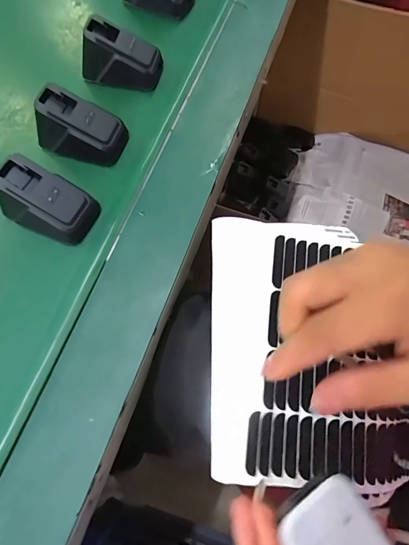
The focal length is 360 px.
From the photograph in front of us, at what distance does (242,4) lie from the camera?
359mm

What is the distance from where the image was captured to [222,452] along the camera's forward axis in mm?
224

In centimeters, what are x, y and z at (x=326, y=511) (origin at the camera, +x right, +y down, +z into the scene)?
(5.6, 10.9, 16.6)

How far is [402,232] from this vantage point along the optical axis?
75.0 centimetres

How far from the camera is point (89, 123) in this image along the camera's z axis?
10.94 inches

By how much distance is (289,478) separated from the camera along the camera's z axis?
22.6 cm

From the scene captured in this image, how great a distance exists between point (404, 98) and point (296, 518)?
30.84 inches

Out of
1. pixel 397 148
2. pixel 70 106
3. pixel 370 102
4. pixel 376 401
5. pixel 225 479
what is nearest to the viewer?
pixel 376 401

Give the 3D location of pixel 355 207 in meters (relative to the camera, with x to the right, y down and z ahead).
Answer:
(0.321, -0.138, 0.758)

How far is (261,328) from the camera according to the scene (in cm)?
24.1

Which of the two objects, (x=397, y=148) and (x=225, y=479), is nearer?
(x=225, y=479)

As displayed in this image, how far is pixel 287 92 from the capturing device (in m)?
0.777

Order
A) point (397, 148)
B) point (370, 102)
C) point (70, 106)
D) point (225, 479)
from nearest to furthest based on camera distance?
point (225, 479)
point (70, 106)
point (370, 102)
point (397, 148)

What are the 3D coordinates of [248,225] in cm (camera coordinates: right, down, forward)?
(3.1, -3.3, 25.3)

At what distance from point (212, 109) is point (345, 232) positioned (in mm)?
162

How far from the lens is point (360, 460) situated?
9.21 inches

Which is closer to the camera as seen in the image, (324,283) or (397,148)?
(324,283)

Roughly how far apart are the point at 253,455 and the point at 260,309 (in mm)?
92

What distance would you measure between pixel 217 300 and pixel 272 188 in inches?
23.39

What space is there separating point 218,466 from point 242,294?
108 millimetres

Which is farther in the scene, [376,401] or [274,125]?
[274,125]

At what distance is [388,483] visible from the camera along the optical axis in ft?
0.791

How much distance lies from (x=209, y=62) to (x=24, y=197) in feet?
0.686
